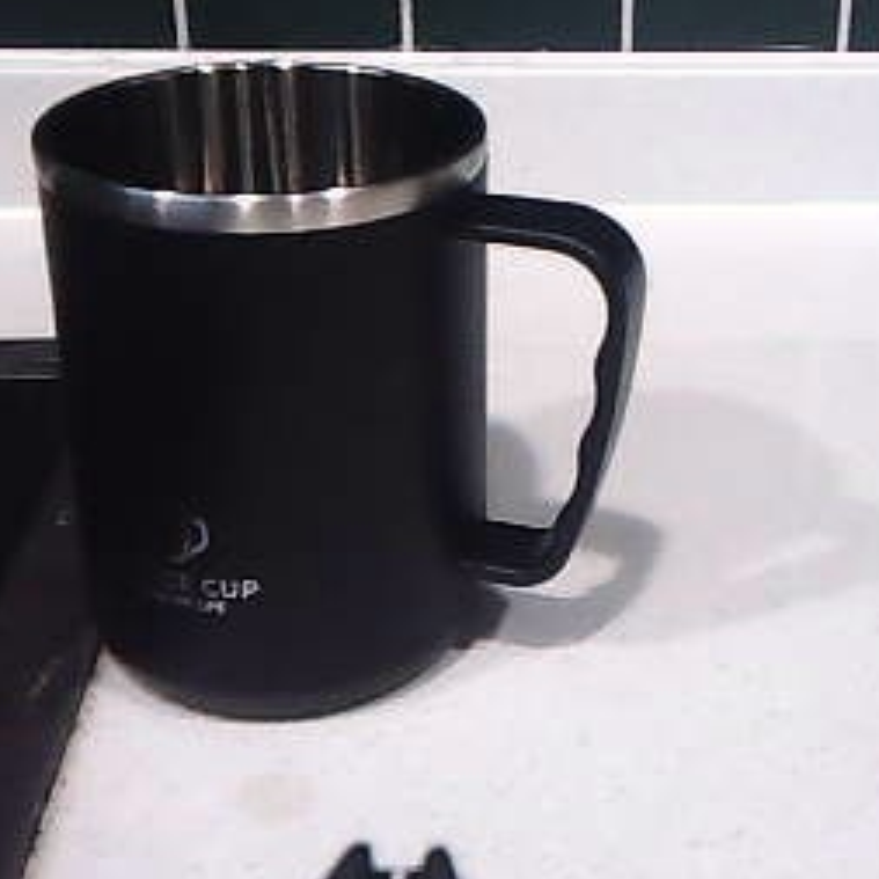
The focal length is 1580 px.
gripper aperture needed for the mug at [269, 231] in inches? The true width of the mug at [269, 231] is 4.2 in.
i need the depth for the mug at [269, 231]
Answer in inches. In camera coordinates, the mug at [269, 231] has a depth of 10.4 in.
